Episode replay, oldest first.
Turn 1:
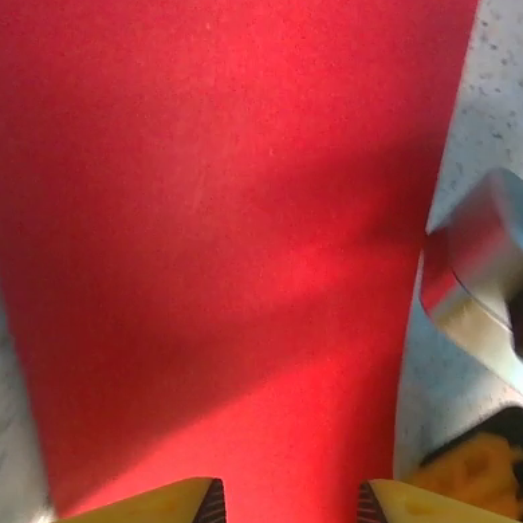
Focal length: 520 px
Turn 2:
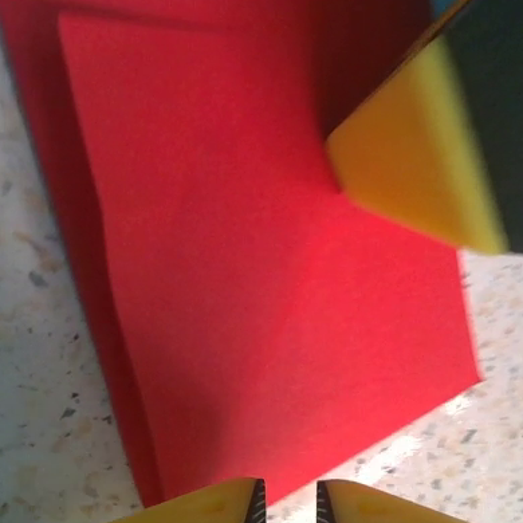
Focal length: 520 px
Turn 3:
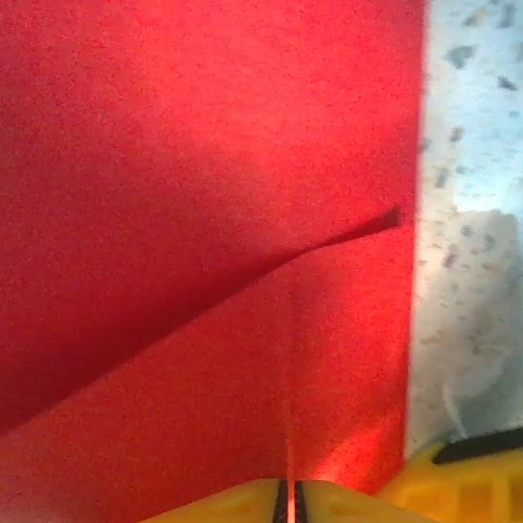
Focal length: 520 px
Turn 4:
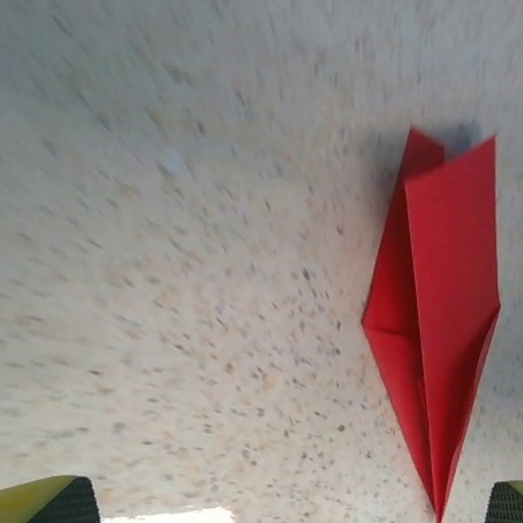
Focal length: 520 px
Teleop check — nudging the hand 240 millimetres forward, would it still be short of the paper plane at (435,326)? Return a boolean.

False

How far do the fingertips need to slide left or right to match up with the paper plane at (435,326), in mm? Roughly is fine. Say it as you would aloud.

Sixty-seven millimetres right

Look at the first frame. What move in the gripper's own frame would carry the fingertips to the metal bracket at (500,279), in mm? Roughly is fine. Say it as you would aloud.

Thirty-five millimetres right, thirty-eight millimetres up, fourteen millimetres forward

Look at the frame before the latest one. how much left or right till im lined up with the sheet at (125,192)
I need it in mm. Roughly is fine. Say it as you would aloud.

Twenty millimetres left

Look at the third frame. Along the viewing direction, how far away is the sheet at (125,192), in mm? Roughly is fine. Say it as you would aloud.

Sixty-two millimetres

